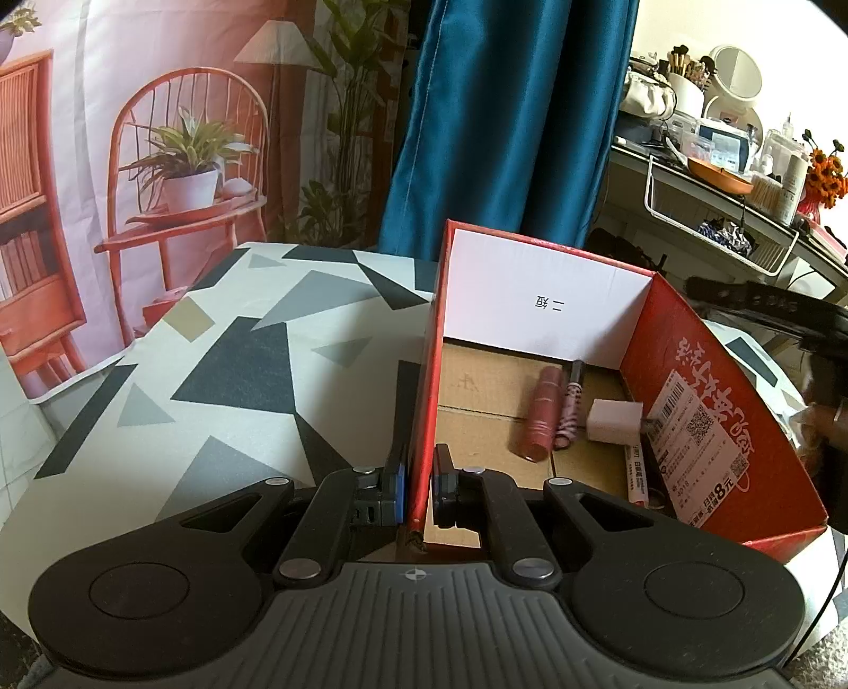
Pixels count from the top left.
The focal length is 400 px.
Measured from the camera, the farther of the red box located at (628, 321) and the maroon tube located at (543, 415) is the red box.
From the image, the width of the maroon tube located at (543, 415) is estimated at 3 centimeters.
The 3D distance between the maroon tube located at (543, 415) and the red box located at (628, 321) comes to 16 centimeters.
